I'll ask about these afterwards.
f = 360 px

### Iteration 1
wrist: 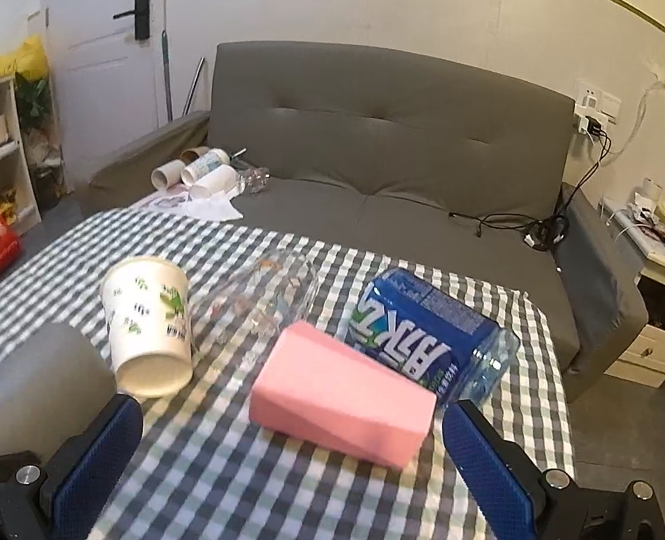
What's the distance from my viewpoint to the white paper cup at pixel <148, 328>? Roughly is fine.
Close to 0.20 meters.

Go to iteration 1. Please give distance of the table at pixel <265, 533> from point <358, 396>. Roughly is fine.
I'd say 0.09 meters.

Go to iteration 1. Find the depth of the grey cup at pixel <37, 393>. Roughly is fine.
Roughly 0.14 meters.


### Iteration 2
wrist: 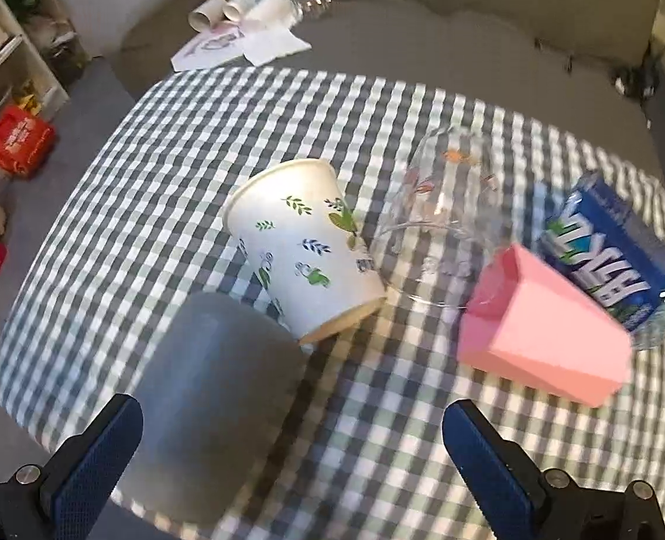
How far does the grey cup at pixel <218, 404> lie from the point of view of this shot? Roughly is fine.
It's about 0.14 meters away.

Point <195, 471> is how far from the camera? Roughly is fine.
Depth: 0.13 meters.


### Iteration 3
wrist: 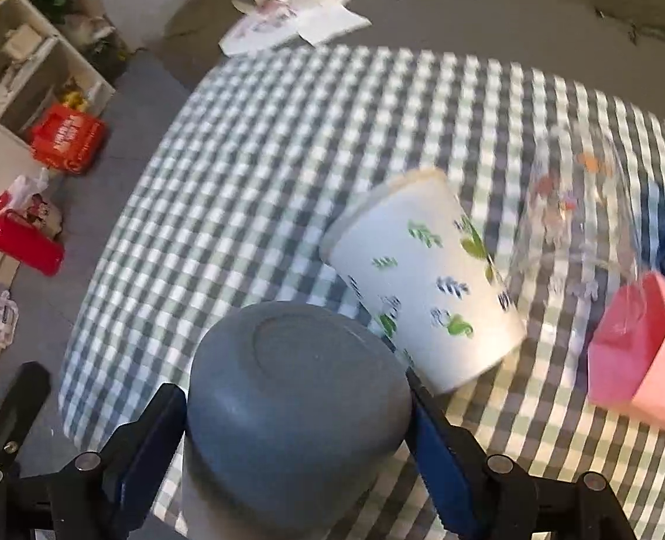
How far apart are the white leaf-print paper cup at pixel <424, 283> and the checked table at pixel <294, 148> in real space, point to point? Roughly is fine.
About 0.16 meters, straight-line.

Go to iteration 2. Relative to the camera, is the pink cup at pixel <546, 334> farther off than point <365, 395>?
no

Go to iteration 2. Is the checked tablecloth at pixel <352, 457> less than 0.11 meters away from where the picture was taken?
no

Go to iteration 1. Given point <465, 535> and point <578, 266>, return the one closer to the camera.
That would be point <465, 535>.

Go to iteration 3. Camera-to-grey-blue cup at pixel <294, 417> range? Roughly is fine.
Estimated at 0.08 meters.

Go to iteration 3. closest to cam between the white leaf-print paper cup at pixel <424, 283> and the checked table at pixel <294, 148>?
That's the white leaf-print paper cup.

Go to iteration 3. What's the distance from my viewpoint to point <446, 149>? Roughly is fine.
Depth: 0.22 meters.

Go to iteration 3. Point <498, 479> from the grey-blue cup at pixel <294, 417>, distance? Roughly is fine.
Somewhere around 0.05 meters.

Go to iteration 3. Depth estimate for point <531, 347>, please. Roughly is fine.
0.17 meters.

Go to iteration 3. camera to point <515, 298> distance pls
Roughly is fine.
The camera is 0.18 meters from point <515, 298>.

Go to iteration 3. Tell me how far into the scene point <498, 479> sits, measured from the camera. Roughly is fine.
That's 0.06 meters.

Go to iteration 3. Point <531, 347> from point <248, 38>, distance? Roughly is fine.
approx 0.82 meters

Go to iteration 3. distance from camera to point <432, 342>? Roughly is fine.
That's 0.14 meters.

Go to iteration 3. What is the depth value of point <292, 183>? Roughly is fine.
Maybe 0.24 meters.

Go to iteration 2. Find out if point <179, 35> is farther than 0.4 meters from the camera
yes

